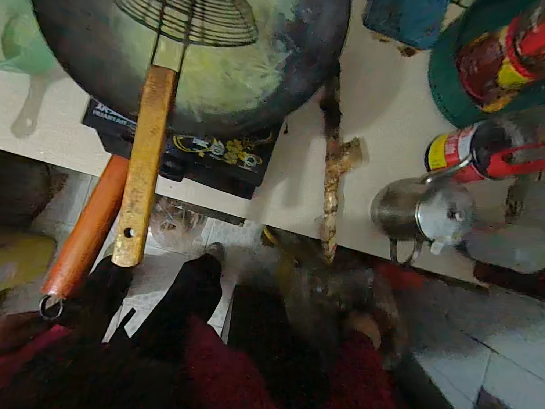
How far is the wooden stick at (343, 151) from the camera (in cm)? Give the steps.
Endpoints: (331, 74), (333, 260)
True size ≈ 38.2 cm
Apparent size = √((333 - 331)² + (260 - 74)²) = 186 px
Focal length ≈ 250 px
Depth = focal length · true size / apparent size = 250 · 38.2 / 186 = 51.3 cm
